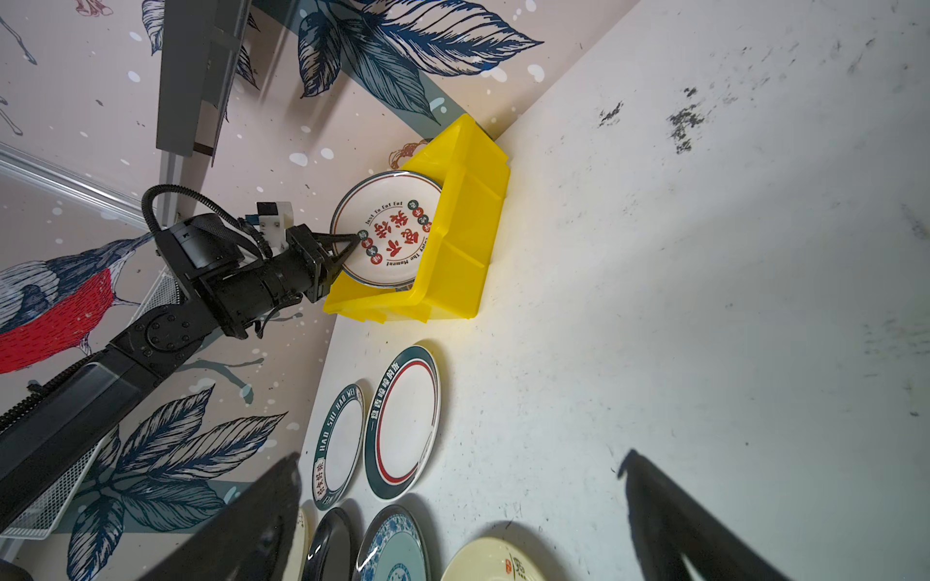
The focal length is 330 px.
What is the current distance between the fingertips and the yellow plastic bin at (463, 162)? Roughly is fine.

Roughly 35 cm.

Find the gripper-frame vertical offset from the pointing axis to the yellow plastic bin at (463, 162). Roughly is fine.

Up 4 cm.

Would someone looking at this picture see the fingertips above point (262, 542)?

Yes.

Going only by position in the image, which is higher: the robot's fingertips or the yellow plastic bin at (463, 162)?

The yellow plastic bin at (463, 162).

